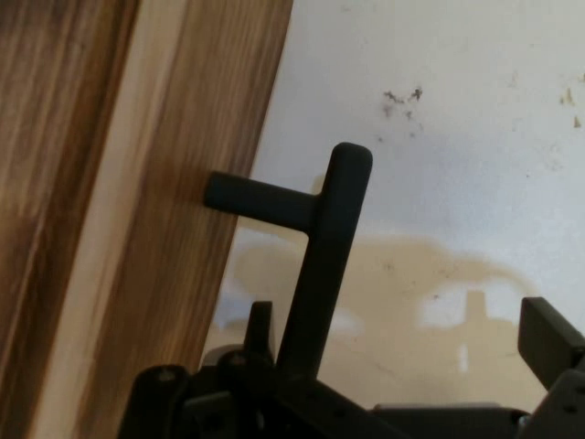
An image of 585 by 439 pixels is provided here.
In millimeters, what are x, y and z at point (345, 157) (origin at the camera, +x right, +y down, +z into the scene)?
(18, -21, 186)

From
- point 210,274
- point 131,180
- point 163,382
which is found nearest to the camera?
point 163,382

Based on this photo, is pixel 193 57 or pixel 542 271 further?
pixel 542 271

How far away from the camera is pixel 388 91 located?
10.14 inches

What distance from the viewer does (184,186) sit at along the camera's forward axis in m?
0.182

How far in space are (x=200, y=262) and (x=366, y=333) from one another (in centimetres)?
8.5

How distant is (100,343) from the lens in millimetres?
153

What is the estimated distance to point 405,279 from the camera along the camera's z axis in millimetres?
252

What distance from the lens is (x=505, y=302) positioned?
24.3 centimetres

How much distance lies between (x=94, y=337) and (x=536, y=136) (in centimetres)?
19.7

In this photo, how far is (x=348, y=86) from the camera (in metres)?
0.261

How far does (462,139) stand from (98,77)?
0.550ft

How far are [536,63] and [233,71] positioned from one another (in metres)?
0.136

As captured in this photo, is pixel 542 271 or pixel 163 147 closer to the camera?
pixel 163 147

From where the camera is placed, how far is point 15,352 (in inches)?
5.43

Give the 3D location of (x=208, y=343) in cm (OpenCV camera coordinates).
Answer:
(-4.1, 6.0, 26.8)

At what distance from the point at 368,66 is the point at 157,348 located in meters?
0.157

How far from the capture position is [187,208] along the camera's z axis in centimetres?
19.1

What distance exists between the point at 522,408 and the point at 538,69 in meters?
0.148

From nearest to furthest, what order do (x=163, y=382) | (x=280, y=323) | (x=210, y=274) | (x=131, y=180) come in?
(x=163, y=382)
(x=131, y=180)
(x=210, y=274)
(x=280, y=323)

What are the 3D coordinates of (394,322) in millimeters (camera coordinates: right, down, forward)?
(46, 47, 252)

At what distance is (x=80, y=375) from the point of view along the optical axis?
151mm

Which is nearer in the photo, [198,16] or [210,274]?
[198,16]
